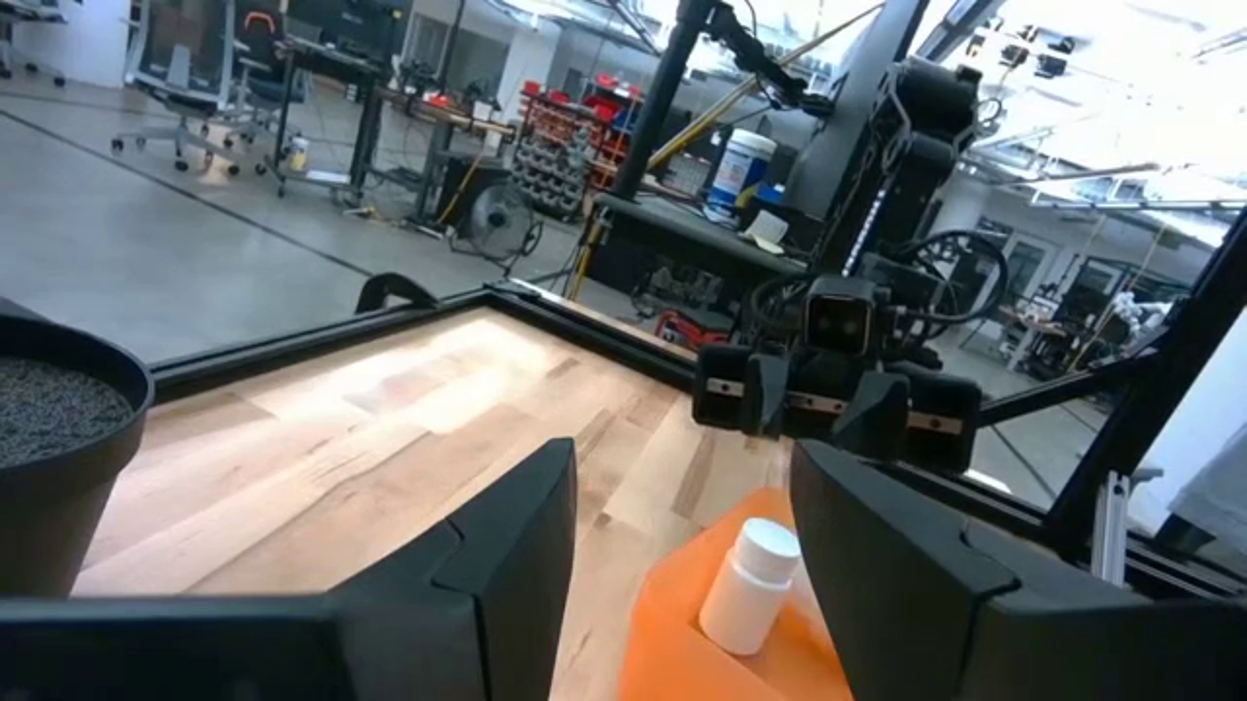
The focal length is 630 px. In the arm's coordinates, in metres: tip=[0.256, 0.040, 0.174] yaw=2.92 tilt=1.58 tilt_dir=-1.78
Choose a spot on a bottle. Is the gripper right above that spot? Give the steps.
Bottle: at (751, 585)
Where the gripper would land: below the image
Gap right in the image ≈ 0.120 m
Gap up in the image ≈ 0.205 m
Image right, in the arm's axes = (cos(yaw), sin(yaw)) = (cos(2.92), sin(2.92)) = (-0.976, 0.220)
Image up, in the arm's axes = (-sin(yaw), cos(yaw)) = (-0.220, -0.976)
Move = gap right × image right + gap up × image up = 0.120 × (-0.976, 0.220) + 0.205 × (-0.220, -0.976) = (-0.162, -0.174) m
Target = tip + move = (0.256, 0.040) + (-0.162, -0.174) = (0.094, -0.134) m
Distance to move = √((-0.162)² + (-0.174)²) = 0.238 m
Lined up (within 0.02 m)? 0.238 ≥ 0.02, so no
